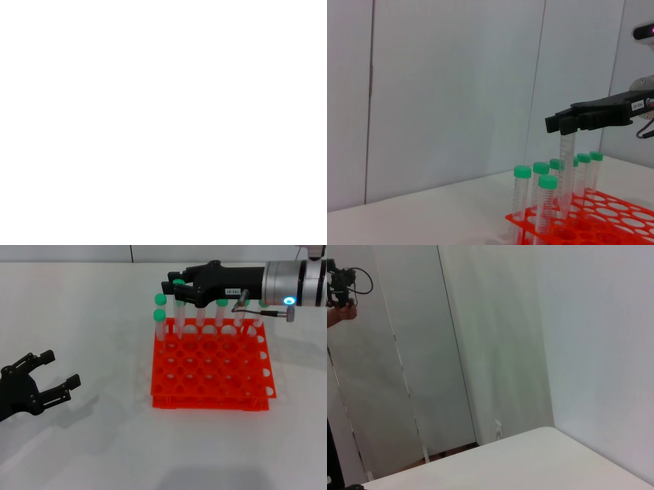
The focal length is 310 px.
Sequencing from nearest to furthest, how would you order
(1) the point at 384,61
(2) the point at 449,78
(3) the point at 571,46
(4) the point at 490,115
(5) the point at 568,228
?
(5) the point at 568,228 < (1) the point at 384,61 < (2) the point at 449,78 < (4) the point at 490,115 < (3) the point at 571,46

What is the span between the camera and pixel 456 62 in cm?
57.1

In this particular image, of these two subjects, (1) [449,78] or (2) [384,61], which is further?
(1) [449,78]

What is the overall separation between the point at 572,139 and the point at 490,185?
289mm

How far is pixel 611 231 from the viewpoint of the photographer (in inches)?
14.98

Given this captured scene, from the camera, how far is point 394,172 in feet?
1.75

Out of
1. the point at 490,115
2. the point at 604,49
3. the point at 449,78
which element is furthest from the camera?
the point at 604,49

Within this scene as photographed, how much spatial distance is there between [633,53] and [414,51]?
0.70 m

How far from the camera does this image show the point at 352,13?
0.44m

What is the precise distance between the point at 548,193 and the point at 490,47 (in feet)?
1.18

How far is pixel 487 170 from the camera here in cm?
68.8

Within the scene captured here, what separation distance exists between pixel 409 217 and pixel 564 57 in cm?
54.8

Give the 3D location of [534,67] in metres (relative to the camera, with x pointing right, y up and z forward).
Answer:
(0.109, 0.131, 0.722)

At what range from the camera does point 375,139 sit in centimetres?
49.7

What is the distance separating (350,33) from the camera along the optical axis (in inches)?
17.34

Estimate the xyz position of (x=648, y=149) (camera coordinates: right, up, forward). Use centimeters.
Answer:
(47.1, -7.6, 92.1)

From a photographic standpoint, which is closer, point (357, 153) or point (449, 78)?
point (357, 153)

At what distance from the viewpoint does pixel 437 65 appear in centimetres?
54.5

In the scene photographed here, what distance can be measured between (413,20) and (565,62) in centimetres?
43.8

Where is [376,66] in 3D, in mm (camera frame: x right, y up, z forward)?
(-168, 88, 474)

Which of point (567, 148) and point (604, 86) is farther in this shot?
point (604, 86)

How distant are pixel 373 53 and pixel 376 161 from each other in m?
0.17

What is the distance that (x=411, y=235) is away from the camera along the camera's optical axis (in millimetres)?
425
